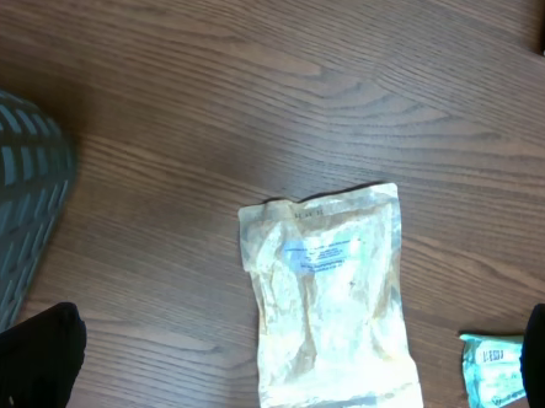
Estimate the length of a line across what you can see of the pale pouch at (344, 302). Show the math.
Real size ≈ 13.6 cm
Endpoints: (259, 312), (400, 296)
Apparent size = √((400 - 259)² + (312 - 296)²) = 142 px
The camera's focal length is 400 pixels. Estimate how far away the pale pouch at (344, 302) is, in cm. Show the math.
Distance = focal length · real size / apparent size = 400 · 13.6 / 142 = 38.3 cm
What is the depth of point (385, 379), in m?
0.39
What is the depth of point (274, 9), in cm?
35.6
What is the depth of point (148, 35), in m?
0.35
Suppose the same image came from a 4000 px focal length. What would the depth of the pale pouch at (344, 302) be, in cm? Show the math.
Distance = focal length · real size / apparent size = 4000 · 13.6 / 142 = 383.1 cm
